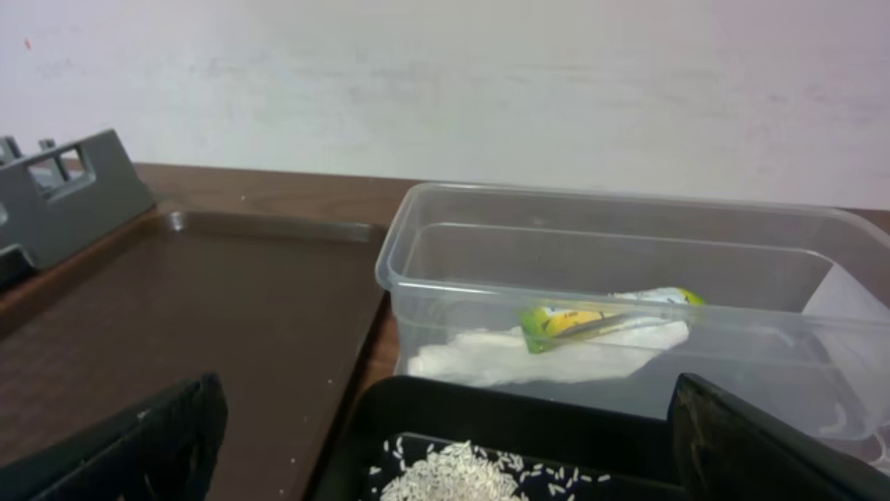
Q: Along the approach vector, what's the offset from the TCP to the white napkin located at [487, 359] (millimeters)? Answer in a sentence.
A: The remaining forward travel before the fingers are even with the white napkin located at [487, 359] is 172 millimeters.
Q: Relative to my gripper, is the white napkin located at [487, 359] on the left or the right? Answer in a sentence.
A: In this image, the white napkin located at [487, 359] sits on the gripper's right.
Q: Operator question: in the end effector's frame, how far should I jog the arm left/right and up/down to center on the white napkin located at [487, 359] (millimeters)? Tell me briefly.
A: Move the gripper 30 millimeters right and 122 millimeters down.
